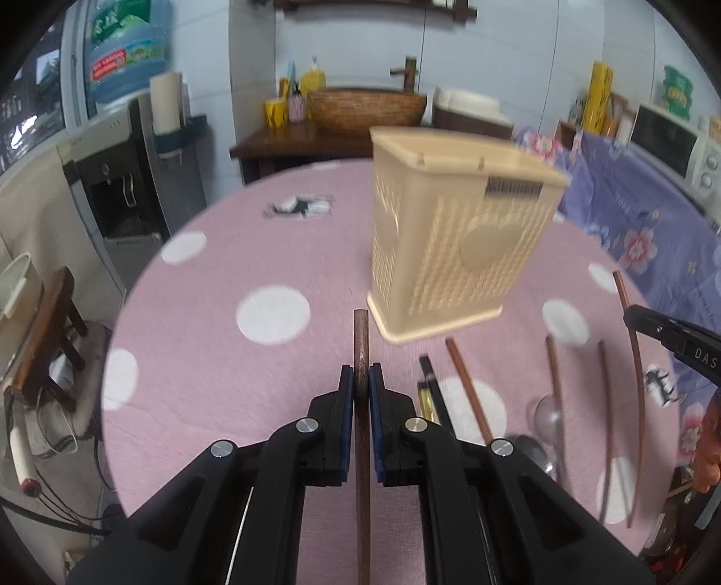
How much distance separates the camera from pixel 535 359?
22.3cm

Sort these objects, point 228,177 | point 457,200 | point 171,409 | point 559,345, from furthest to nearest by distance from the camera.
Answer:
point 228,177 → point 559,345 → point 171,409 → point 457,200

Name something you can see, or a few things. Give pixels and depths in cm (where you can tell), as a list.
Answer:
- pink polka-dot desk [253, 251]: 31.1 cm
- brown wooden chopstick [361, 341]

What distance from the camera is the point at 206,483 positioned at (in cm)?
4.8

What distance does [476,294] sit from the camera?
21.9 cm

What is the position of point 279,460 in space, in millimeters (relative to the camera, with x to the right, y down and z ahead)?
(-21, 41, 61)

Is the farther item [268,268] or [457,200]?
[268,268]

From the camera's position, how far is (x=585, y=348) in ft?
0.76

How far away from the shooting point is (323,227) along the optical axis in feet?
1.15

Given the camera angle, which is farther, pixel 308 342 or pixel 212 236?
pixel 212 236

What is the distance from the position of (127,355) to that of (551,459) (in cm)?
39.6

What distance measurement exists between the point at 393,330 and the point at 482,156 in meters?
0.17

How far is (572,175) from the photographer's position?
0.61m

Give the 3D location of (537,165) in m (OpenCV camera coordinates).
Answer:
(0.146, -0.113, 0.175)

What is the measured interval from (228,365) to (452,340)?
0.19 metres

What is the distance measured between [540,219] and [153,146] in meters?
0.82

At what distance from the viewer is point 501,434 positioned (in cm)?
17.6

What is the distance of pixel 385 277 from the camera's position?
0.21m
